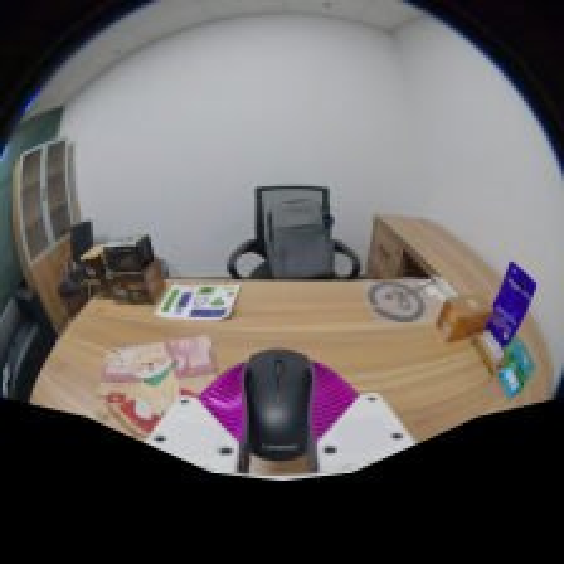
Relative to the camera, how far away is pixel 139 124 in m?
1.122

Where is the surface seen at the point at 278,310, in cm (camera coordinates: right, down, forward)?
(-0.9, 6.7, 48.8)

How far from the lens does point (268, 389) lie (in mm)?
115

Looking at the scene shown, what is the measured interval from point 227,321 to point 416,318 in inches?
17.19

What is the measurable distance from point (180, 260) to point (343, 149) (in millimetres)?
1605

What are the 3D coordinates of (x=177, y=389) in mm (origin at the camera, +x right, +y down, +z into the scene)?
(-177, 182, 309)

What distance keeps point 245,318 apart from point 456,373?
0.471m

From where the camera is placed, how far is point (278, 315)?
0.475m

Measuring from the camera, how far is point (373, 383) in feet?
1.048

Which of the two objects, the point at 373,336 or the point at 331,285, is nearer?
the point at 373,336

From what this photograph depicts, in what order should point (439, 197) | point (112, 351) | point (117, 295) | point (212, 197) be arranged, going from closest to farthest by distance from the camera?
point (112, 351) → point (117, 295) → point (439, 197) → point (212, 197)

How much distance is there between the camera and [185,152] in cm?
131.5

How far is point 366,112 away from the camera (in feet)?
3.758

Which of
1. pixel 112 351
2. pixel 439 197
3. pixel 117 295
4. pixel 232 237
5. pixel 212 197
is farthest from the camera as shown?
pixel 232 237

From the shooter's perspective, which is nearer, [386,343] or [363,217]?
[386,343]

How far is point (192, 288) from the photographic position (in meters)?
0.566

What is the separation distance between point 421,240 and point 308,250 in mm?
568

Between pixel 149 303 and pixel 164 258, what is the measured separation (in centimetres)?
148.3

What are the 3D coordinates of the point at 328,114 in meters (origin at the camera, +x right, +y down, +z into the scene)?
(0.324, -1.165, 1.186)

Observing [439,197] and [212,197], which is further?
[212,197]

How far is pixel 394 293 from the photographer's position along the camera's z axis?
53.3 cm

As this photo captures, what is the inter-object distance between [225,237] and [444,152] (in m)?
1.738

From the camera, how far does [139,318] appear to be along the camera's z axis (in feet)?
1.494
